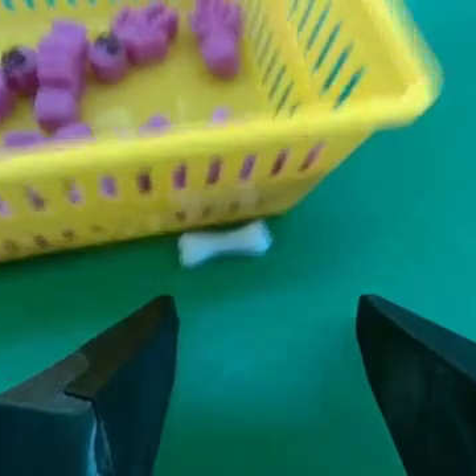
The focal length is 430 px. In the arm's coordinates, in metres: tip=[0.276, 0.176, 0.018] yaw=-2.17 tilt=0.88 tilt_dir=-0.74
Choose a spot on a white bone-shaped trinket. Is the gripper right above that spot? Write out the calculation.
White bone-shaped trinket: at (224, 245)
Going straight down, the gripper lands at: (254, 334)
Offset right in the picture ≈ -0.010 m
Offset up in the picture ≈ 0.025 m
Picture right, in the arm's axes = (cos(yaw), sin(yaw)) = (cos(-2.17), sin(-2.17)) = (-0.564, -0.826)
Picture up, in the arm's axes = (-sin(yaw), cos(yaw)) = (0.826, -0.564)
Move = offset right × picture right + offset up × picture up = -0.010 × (-0.564, -0.826) + 0.025 × (0.826, -0.564) = (0.026, -0.006) m
New position = tip + move = (0.276, 0.176) + (0.026, -0.006) = (0.302, 0.170) m
Distance to move = √(0.026² + (-0.006)²) = 0.027 m
Lined up (within 0.02 m)? 0.027 ≥ 0.02, so no
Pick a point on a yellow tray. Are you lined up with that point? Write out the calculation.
Yellow tray: at (356, 111)
Going straight down, the gripper lands at: (254, 334)
Offset right in the picture ≈ 0.007 m
Offset up in the picture ≈ 0.025 m
Picture right, in the arm's axes = (cos(yaw), sin(yaw)) = (cos(-2.17), sin(-2.17)) = (-0.564, -0.826)
Picture up, in the arm's axes = (-sin(yaw), cos(yaw)) = (0.826, -0.564)
Move = offset right × picture right + offset up × picture up = 0.007 × (-0.564, -0.826) + 0.025 × (0.826, -0.564) = (0.017, -0.020) m
New position = tip + move = (0.276, 0.176) + (0.017, -0.020) = (0.293, 0.156) m
Distance to move = √(0.017² + (-0.020)²) = 0.026 m
Lined up (within 0.02 m)? 0.026 ≥ 0.02, so no
